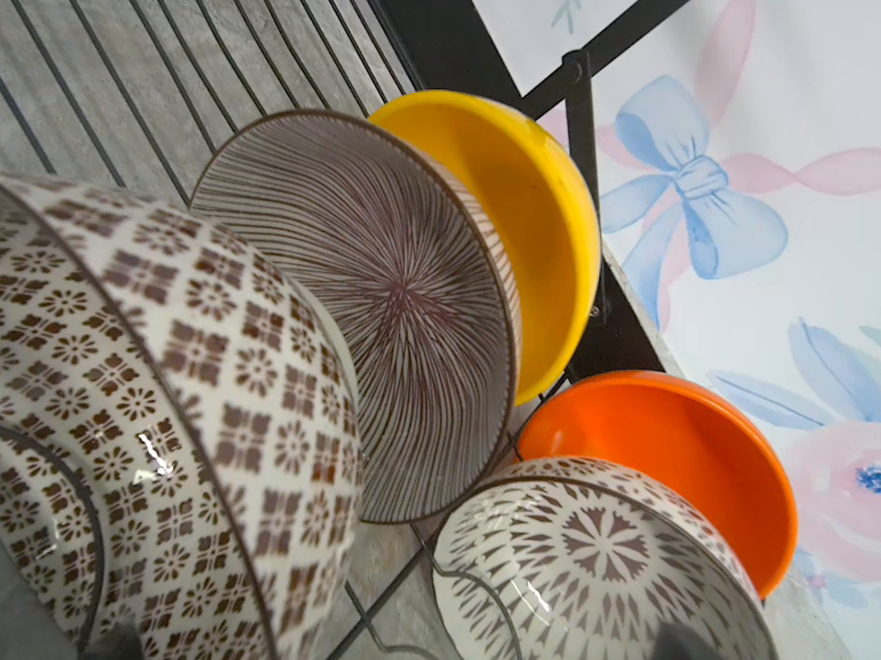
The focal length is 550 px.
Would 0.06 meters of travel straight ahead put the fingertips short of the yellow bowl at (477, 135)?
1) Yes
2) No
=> 1
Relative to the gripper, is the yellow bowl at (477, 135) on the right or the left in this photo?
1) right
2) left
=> 1
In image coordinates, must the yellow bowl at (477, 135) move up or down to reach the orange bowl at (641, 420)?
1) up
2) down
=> 2
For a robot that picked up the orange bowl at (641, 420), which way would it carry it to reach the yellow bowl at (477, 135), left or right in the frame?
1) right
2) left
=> 2
